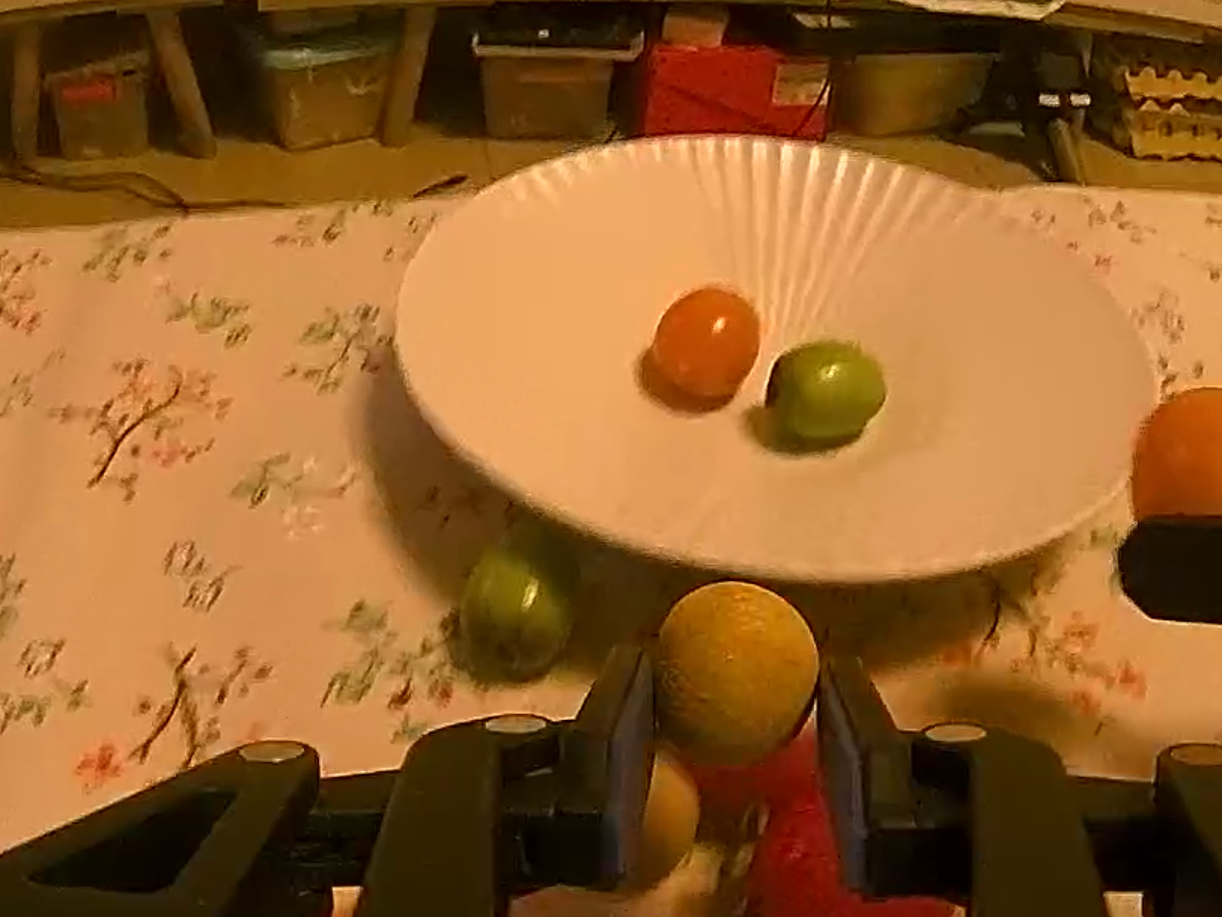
Input: To make 'the small orange tomato @ x=703, y=347 is ___ the camera than the yellow fruit @ x=736, y=652' true, which would you put in the blank, farther from or closer to?
Output: farther from
Input: With two side-by-side cameras at this spot, which would have the bigger pixel offset between views: the yellow fruit @ x=736, y=652 or the small orange tomato @ x=703, y=347?
Output: the yellow fruit
Input: If this photo were printed mirror-reversed across a two-page spread, which page would the green fruit @ x=820, y=387 be on, left or right?
Output: left
